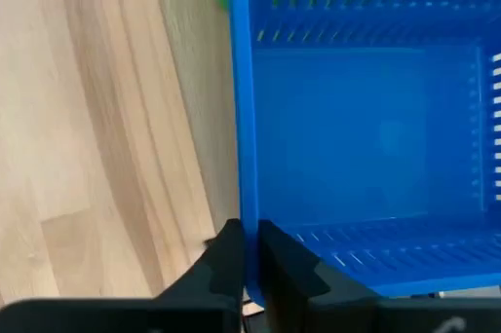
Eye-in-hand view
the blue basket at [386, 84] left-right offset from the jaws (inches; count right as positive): +4
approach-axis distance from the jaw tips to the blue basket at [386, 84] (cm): 11
